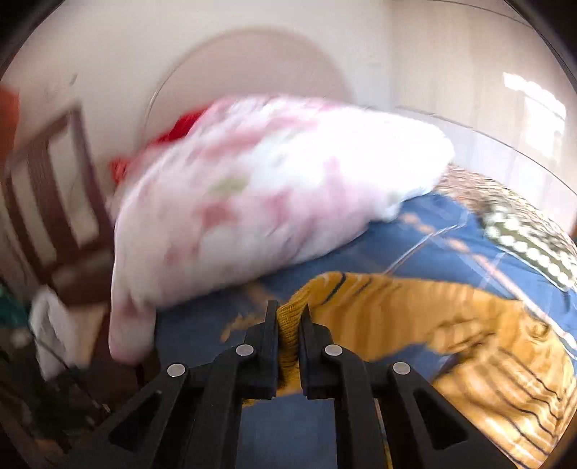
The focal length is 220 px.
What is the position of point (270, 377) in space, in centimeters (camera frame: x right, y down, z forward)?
(-0.5, 4.2, 6.4)

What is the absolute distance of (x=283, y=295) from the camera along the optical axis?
34.7 cm

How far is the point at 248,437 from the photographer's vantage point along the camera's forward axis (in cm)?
17.7

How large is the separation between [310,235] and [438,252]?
29.5 cm

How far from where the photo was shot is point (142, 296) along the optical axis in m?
0.245

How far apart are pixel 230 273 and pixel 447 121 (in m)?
2.145

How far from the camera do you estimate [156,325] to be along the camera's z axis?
0.295 m

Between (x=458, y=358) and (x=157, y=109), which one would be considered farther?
(x=157, y=109)

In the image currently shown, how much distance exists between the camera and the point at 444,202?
0.538 metres

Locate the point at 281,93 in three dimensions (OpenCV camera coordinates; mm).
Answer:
(-18, -907, 1074)

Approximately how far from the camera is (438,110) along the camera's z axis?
1327 millimetres

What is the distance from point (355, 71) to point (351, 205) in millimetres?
1621

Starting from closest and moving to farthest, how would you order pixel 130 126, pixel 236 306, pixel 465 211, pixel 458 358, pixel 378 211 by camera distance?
pixel 458 358 → pixel 236 306 → pixel 378 211 → pixel 465 211 → pixel 130 126

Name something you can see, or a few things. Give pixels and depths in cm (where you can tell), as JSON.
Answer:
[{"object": "blue striped bedsheet", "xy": [414, 245], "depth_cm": 41.7}, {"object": "mustard striped sweater", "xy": [486, 360]}]

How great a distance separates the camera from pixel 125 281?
0.765ft

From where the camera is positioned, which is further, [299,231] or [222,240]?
[299,231]

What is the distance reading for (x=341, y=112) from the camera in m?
0.430

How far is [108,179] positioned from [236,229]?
3.398 feet
